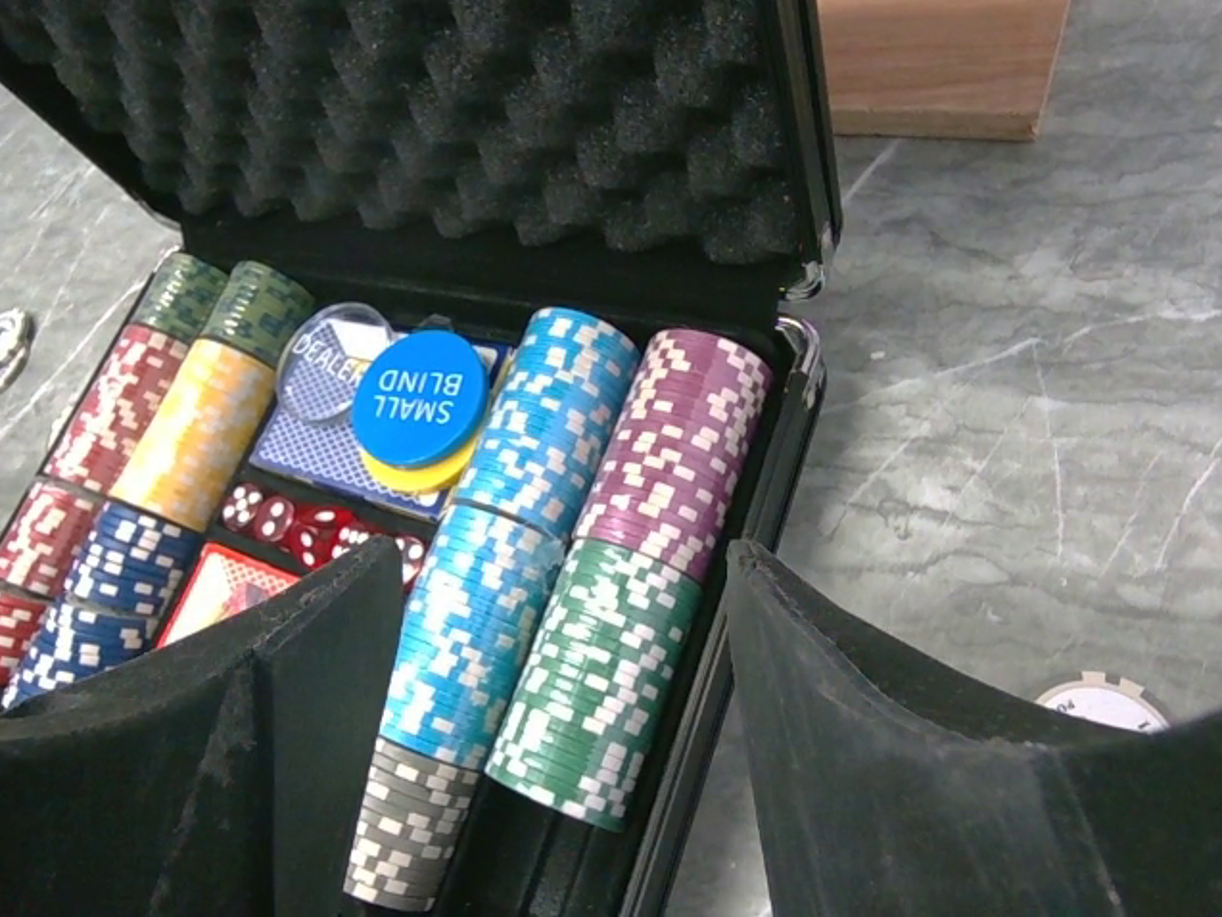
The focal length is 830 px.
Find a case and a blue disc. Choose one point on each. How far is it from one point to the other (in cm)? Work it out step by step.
Case: at (478, 158), depth ≈ 26.3 cm
Blue disc: at (423, 388), depth ≈ 27.9 cm
Difference across the image ≈ 7.5 cm
Depth difference = 27.9 - 26.3 = 1.6 cm
Total distance = √(difference across the image² + depth difference²) = √(7.5² + 1.6²) = 7.7 cm
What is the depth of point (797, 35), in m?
0.174
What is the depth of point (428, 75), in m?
0.238
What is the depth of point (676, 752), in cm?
20.9
